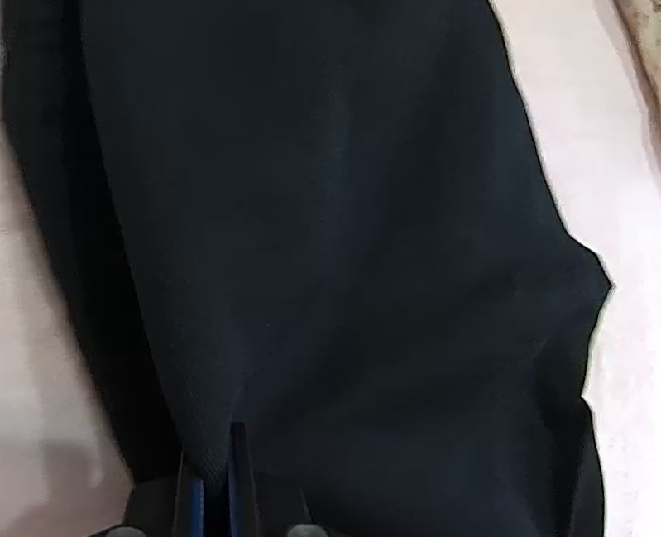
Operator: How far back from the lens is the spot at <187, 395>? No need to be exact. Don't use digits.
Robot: One hundred twenty-one millimetres.
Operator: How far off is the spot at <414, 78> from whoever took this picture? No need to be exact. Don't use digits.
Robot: Two hundred three millimetres.
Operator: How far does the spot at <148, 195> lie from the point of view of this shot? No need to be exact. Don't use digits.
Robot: One hundred thirty-two millimetres.
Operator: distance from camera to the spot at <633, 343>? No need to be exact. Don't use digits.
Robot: Three hundred thirty millimetres.
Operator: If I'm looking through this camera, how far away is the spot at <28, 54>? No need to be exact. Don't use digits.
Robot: One hundred thirty-one millimetres.
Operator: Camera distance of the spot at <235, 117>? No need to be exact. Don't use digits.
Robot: One hundred fifty-seven millimetres.
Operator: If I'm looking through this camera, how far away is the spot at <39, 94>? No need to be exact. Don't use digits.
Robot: One hundred thirty-two millimetres.
